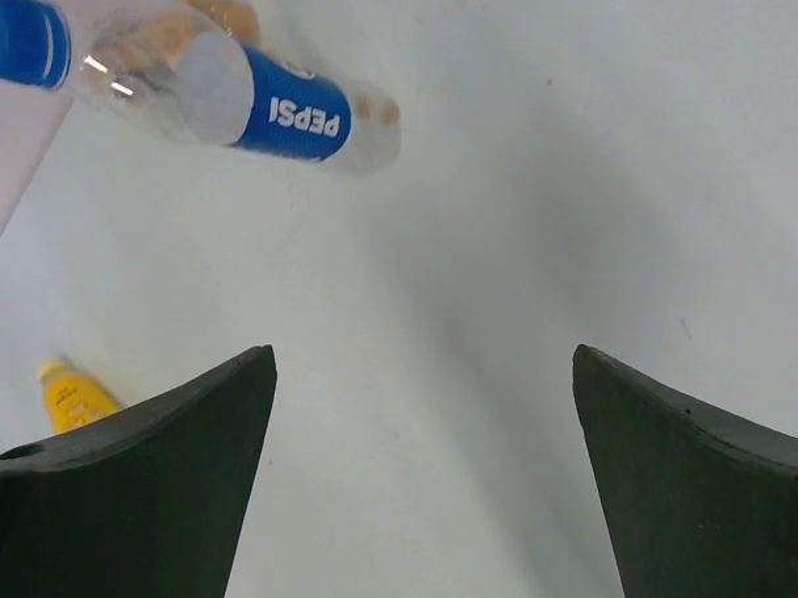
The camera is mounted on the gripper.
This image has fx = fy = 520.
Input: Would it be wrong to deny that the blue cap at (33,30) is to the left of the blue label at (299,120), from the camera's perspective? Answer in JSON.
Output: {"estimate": "yes"}
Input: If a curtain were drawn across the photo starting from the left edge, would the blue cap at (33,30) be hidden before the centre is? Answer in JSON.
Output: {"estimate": "yes"}
